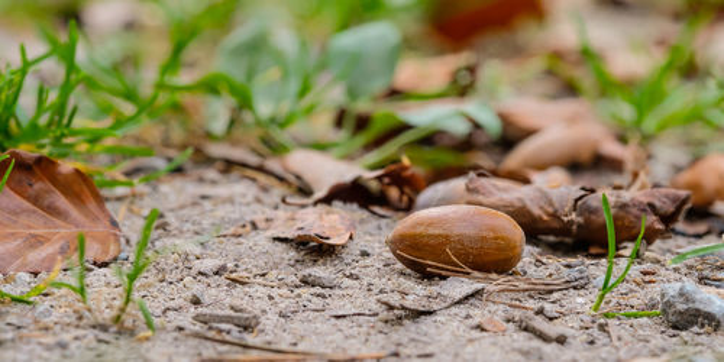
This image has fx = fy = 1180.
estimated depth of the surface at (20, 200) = 244 millimeters
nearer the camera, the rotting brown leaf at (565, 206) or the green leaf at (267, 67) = the rotting brown leaf
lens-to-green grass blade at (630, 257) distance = 230 millimeters
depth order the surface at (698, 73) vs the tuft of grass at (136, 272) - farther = the surface at (698, 73)
